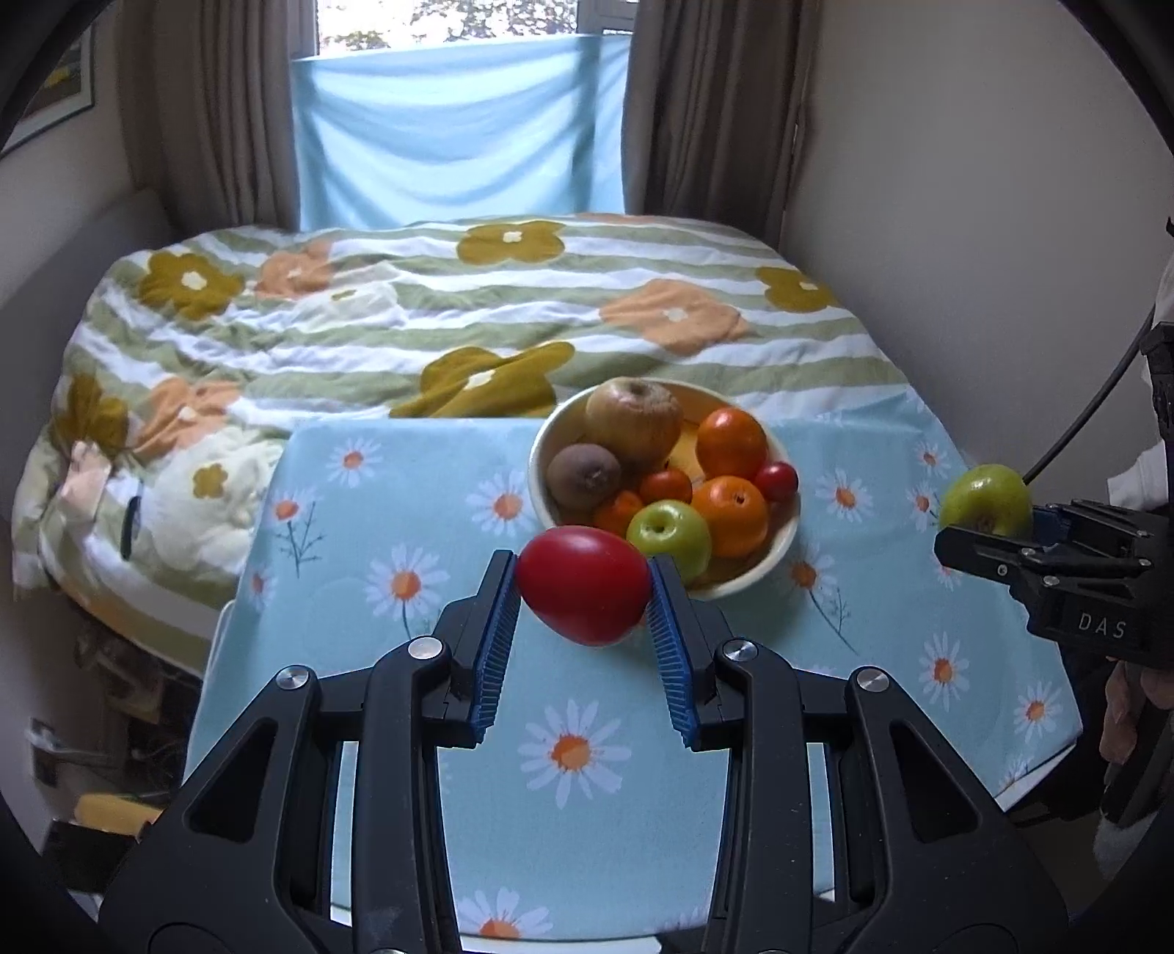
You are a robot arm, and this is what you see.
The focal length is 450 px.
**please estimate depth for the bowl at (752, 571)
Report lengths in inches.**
Around 10.5 inches.

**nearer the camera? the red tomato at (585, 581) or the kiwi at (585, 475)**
The red tomato.

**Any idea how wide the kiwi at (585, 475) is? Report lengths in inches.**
Around 1.9 inches.

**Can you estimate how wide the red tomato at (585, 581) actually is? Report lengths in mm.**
Around 34 millimetres.

